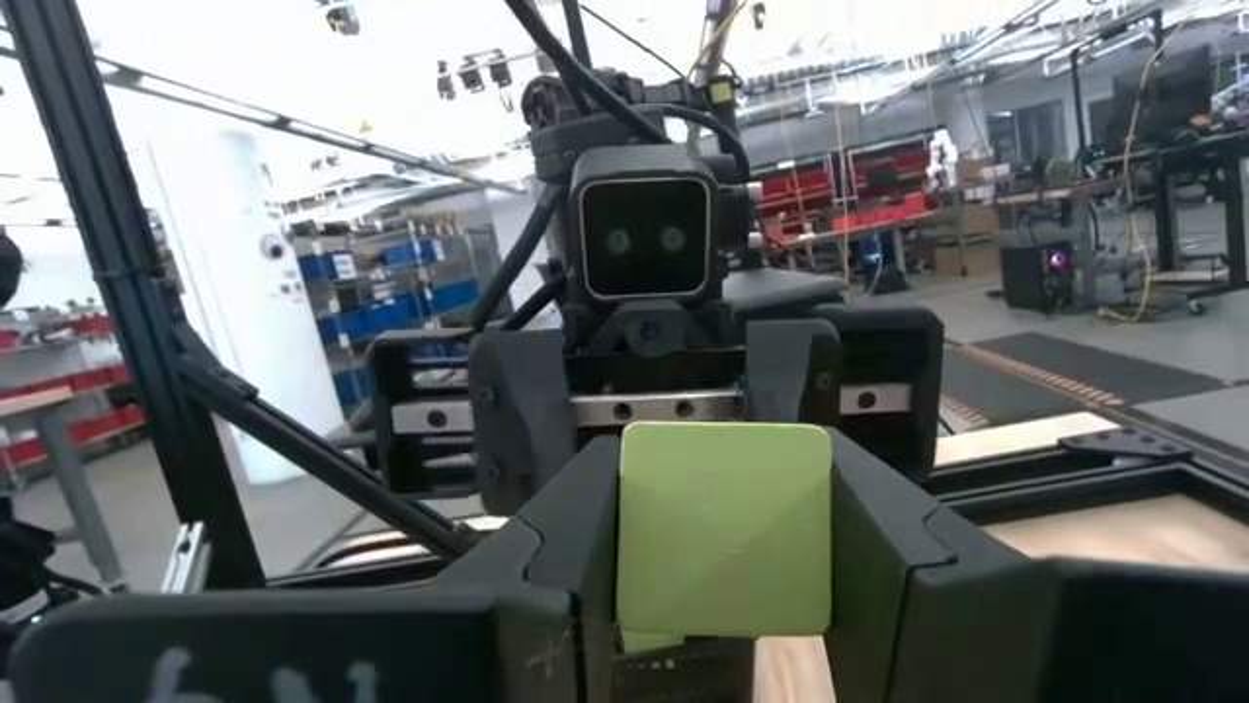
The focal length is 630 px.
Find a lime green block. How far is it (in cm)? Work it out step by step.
Position in the image: (726, 481)
Edges: (723, 636), (726, 425)
Apparent size = sqrt((726 - 723)**2 + (636 - 425)**2) = 211 px
Real size ~ 2.9 cm
Distance from the camera = focal length * real size / apparent size = 630 * 2.9 / 211 = 8.7 cm
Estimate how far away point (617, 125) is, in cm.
25.9
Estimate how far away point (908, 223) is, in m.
4.804
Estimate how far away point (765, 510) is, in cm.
8.8
